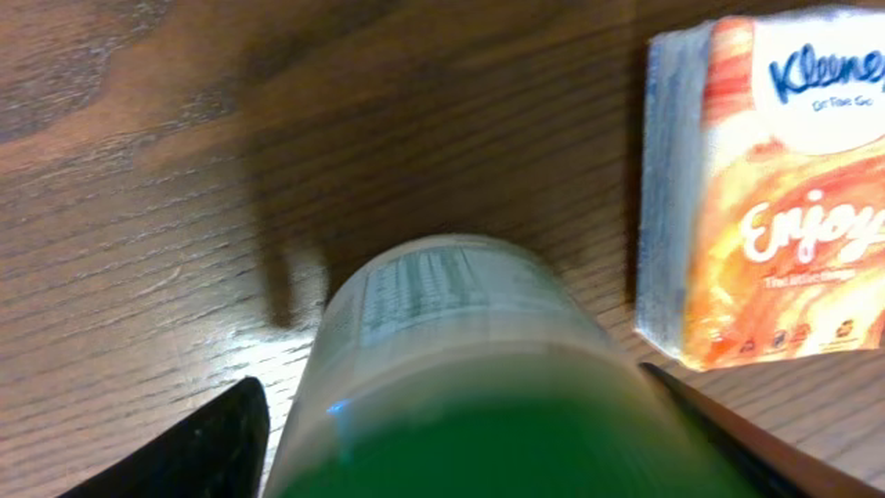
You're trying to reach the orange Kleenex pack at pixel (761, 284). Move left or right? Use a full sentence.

To reach the orange Kleenex pack at pixel (761, 284), the hand has to go right.

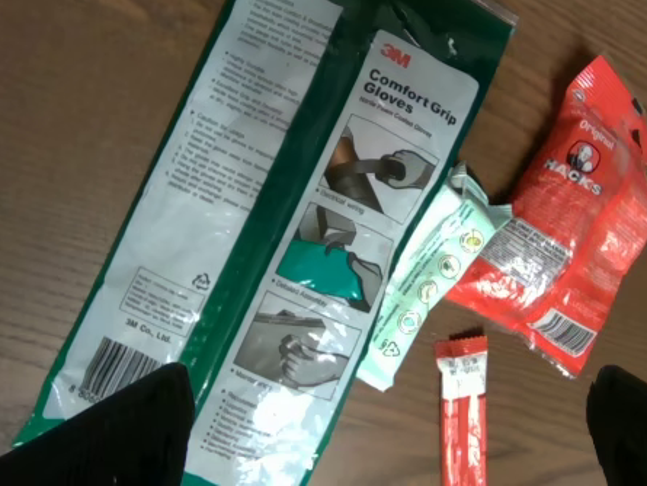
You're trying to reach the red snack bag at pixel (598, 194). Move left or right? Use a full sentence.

To reach the red snack bag at pixel (598, 194), the hand has to go right.

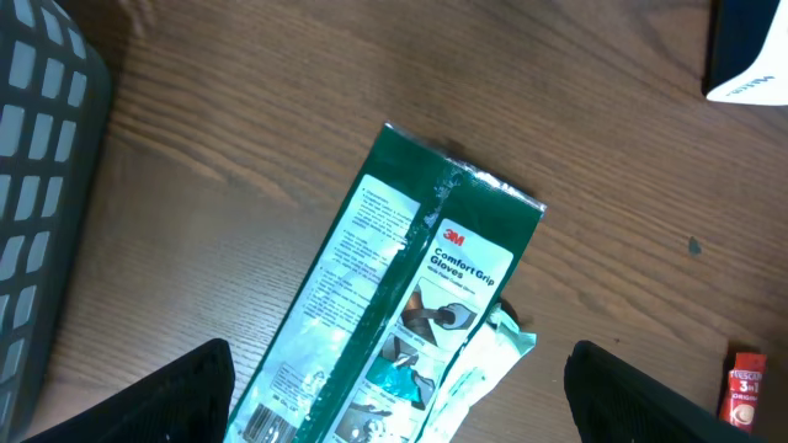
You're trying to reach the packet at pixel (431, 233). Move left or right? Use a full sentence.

To reach the packet at pixel (431, 233), the hand has to go right.

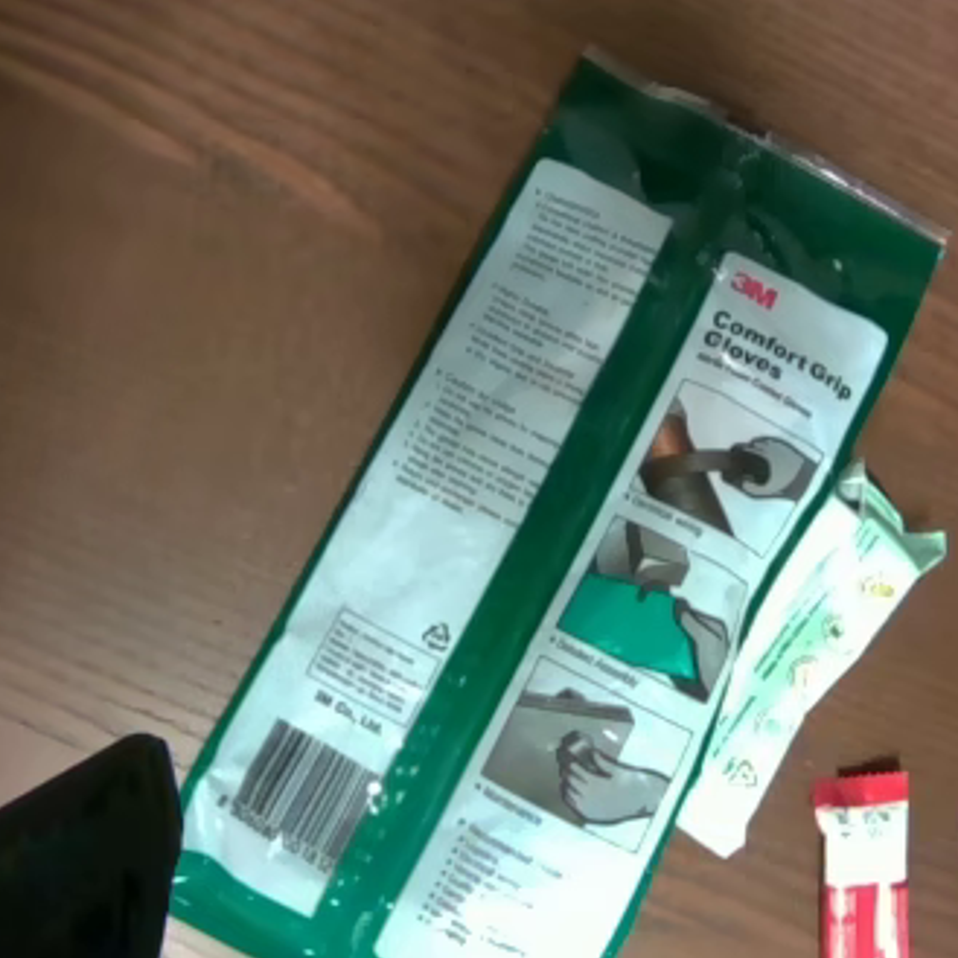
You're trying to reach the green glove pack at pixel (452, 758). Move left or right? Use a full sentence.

To reach the green glove pack at pixel (452, 758), the hand has to go left.

